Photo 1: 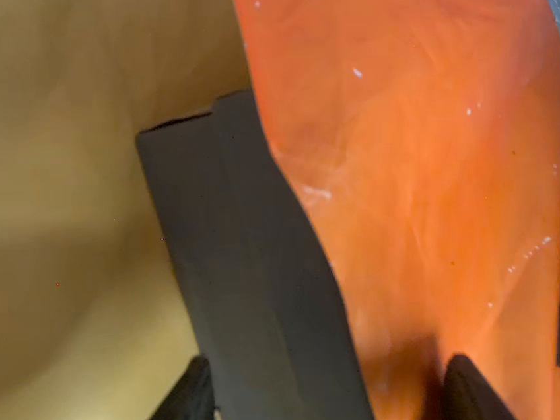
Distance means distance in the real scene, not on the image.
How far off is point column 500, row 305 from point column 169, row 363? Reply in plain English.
Roughly 93 millimetres in a straight line.
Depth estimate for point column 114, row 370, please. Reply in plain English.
It's 132 millimetres away.
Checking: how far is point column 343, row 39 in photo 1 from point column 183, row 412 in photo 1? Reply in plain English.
About 66 millimetres.
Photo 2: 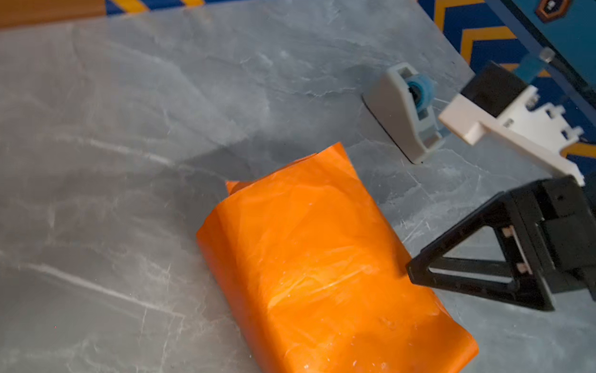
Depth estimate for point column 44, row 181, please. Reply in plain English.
252 millimetres or so.
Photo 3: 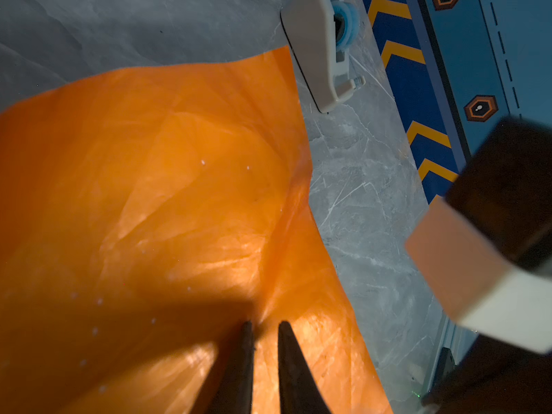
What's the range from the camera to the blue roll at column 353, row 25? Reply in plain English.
Depth: 247 millimetres.
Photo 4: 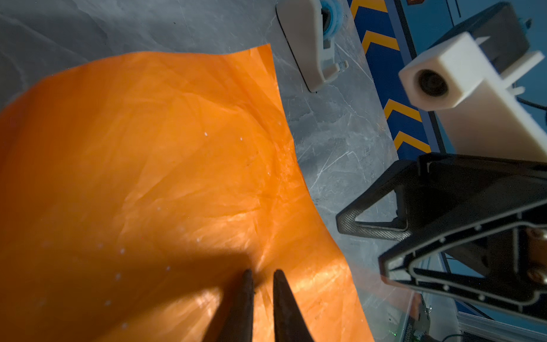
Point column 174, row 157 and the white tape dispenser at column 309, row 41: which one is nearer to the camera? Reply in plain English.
Should be point column 174, row 157.
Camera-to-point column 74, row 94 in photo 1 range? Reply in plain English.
Close to 122 millimetres.
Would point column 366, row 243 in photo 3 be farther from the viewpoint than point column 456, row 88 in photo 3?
No
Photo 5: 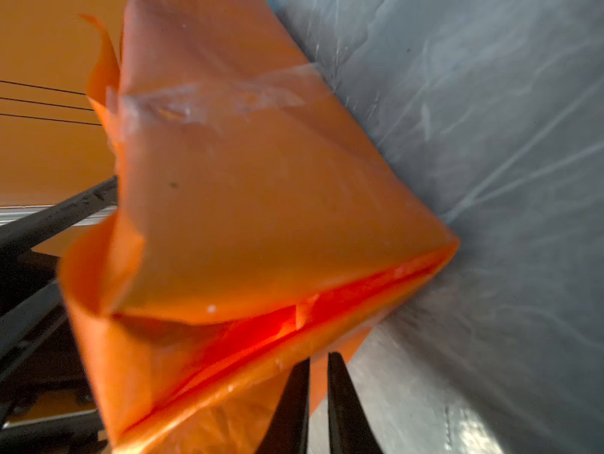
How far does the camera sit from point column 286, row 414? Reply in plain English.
It's 67 millimetres away.
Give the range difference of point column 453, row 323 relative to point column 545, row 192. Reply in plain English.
It's 22 millimetres deeper.
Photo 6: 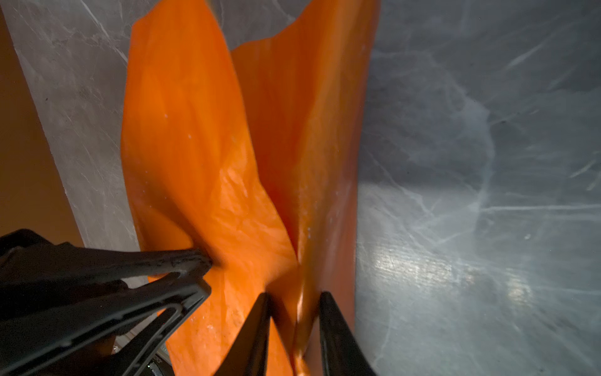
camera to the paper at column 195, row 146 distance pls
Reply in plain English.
Close to 92 millimetres.
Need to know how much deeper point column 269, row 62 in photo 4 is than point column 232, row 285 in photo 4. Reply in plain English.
By about 35 millimetres.
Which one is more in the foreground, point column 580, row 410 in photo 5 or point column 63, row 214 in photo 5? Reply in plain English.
It looks like point column 580, row 410 in photo 5 is nearer.
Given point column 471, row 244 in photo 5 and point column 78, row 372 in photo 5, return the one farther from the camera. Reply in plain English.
Point column 78, row 372 in photo 5 is further.
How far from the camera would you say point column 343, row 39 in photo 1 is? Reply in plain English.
Point column 343, row 39 in photo 1 sits about 77 millimetres away.
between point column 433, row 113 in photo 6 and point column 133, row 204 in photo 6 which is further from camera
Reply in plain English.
It's point column 133, row 204 in photo 6.
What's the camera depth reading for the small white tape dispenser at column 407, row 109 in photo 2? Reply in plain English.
Close to 435 millimetres.
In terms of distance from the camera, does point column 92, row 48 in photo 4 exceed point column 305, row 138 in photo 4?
No
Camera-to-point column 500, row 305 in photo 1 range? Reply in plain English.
Close to 116 millimetres.
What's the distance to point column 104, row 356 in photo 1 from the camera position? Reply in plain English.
It's 130 millimetres away.
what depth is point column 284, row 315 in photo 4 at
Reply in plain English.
That's 69 millimetres.
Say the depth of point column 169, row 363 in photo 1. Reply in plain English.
141 millimetres from the camera.
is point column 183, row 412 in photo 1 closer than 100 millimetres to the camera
Yes
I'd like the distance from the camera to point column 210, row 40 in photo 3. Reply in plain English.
The camera is 194 millimetres from point column 210, row 40 in photo 3.
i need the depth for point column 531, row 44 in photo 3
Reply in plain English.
378 millimetres from the camera.
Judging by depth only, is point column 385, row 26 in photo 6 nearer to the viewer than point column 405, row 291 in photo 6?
Yes
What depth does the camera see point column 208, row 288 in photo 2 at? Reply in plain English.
271 millimetres.
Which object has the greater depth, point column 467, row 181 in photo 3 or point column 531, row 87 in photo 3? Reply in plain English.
The farther one is point column 531, row 87 in photo 3.
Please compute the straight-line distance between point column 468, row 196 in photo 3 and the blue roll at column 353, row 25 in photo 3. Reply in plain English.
Close to 253 millimetres.
